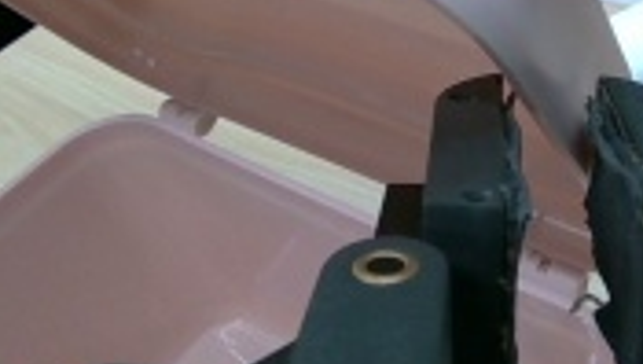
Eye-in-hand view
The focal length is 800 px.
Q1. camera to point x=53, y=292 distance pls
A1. 31.9 cm.

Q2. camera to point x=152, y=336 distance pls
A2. 36.6 cm.

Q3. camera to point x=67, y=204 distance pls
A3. 30.8 cm.

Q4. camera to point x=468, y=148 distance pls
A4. 8.5 cm.

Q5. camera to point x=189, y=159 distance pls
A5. 29.4 cm.

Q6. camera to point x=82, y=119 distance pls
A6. 52.9 cm.

